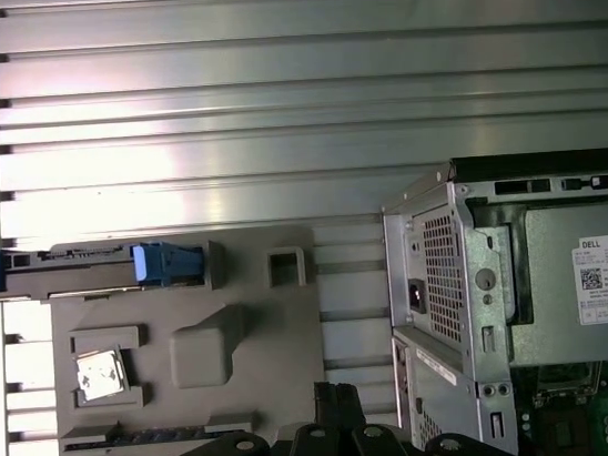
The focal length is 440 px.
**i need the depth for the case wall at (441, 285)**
Approx. 10.8 inches.

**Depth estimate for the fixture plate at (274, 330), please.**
Approx. 14.1 inches.

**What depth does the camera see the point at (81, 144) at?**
Approx. 14.7 inches.

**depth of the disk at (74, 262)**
Approx. 8.3 inches.

